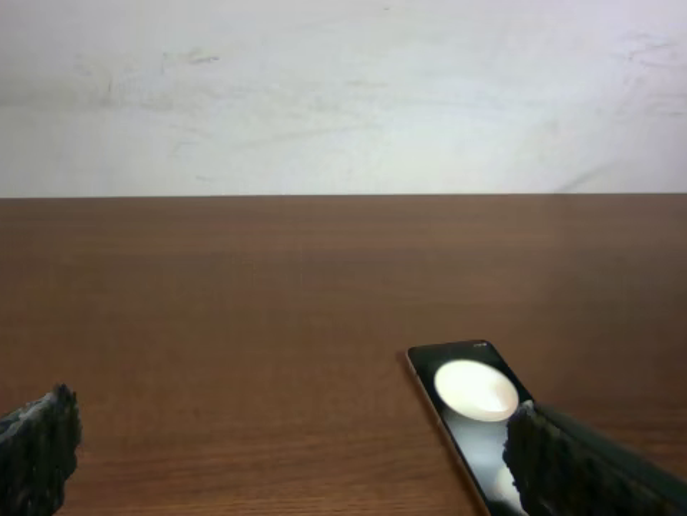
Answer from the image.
camera-nearest of the white wall at 302,99 and the phone at 468,435: The phone.
deeper object, the spot at 35,115 vs the spot at 158,363: The spot at 35,115.
real distance the white wall at 302,99 to the spot at 607,192: 46cm.
the spot at 627,423 depth (from camera): 32cm.
